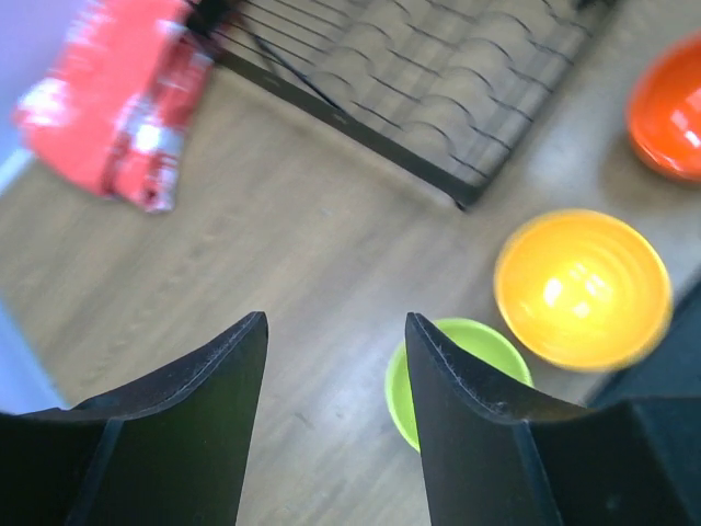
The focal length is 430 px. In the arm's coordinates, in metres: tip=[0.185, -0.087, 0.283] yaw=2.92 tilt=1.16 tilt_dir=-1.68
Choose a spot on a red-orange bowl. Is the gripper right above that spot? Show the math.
Red-orange bowl: pixel (665, 99)
Going straight down, the gripper lands at: (420, 363)
Gap right in the image ≈ 0.226 m
Gap up in the image ≈ 0.214 m
Image right, in the arm's axes = (cos(yaw), sin(yaw)) = (cos(2.92), sin(2.92)) = (-0.976, 0.220)
Image up, in the arm's axes = (-sin(yaw), cos(yaw)) = (-0.220, -0.976)
Move = gap right × image right + gap up × image up = 0.226 × (-0.976, 0.220) + 0.214 × (-0.220, -0.976) = (-0.268, -0.159) m
Goal = tip + move = (0.185, -0.087) + (-0.268, -0.159) = (-0.083, -0.246) m
Distance to move = √((-0.268)² + (-0.159)²) = 0.312 m
Lined up (within 0.02 m)? 0.312 ≥ 0.02, so no
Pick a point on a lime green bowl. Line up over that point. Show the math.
Lime green bowl: pixel (485, 344)
Going straight down, the gripper lands at: (420, 363)
Gap right in the image ≈ 0.059 m
Gap up in the image ≈ 0.012 m
Image right, in the arm's axes = (cos(yaw), sin(yaw)) = (cos(2.92), sin(2.92)) = (-0.976, 0.220)
Image up, in the arm's axes = (-sin(yaw), cos(yaw)) = (-0.220, -0.976)
Move = gap right × image right + gap up × image up = 0.059 × (-0.976, 0.220) + 0.012 × (-0.220, -0.976) = (-0.060, 0.001) m
Goal = tip + move = (0.185, -0.087) + (-0.060, 0.001) = (0.125, -0.086) m
Distance to move = √((-0.060)² + 0.001²) = 0.060 m
Lined up before moving (within 0.02 m)? 0.060 ≥ 0.02, so no
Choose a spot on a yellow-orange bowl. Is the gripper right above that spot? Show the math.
Yellow-orange bowl: pixel (583, 287)
Going straight down, the gripper lands at: (420, 363)
Gap right in the image ≈ 0.144 m
Gap up in the image ≈ 0.059 m
Image right, in the arm's axes = (cos(yaw), sin(yaw)) = (cos(2.92), sin(2.92)) = (-0.976, 0.220)
Image up, in the arm's axes = (-sin(yaw), cos(yaw)) = (-0.220, -0.976)
Move = gap right × image right + gap up × image up = 0.144 × (-0.976, 0.220) + 0.059 × (-0.220, -0.976) = (-0.154, -0.026) m
Goal = tip + move = (0.185, -0.087) + (-0.154, -0.026) = (0.031, -0.113) m
Distance to move = √((-0.154)² + (-0.026)²) = 0.156 m
Lined up (within 0.02 m)? 0.156 ≥ 0.02, so no
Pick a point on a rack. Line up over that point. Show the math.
Rack: pixel (439, 84)
Going straight down, the gripper lands at: (420, 363)
Gap right in the image ≈ 0.036 m
Gap up in the image ≈ 0.294 m
Image right, in the arm's axes = (cos(yaw), sin(yaw)) = (cos(2.92), sin(2.92)) = (-0.976, 0.220)
Image up, in the arm's axes = (-sin(yaw), cos(yaw)) = (-0.220, -0.976)
Move = gap right × image right + gap up × image up = 0.036 × (-0.976, 0.220) + 0.294 × (-0.220, -0.976) = (-0.100, -0.279) m
Goal = tip + move = (0.185, -0.087) + (-0.100, -0.279) = (0.085, -0.366) m
Distance to move = √((-0.100)² + (-0.279)²) = 0.296 m
Lined up before moving (within 0.02 m)? 0.296 ≥ 0.02, so no
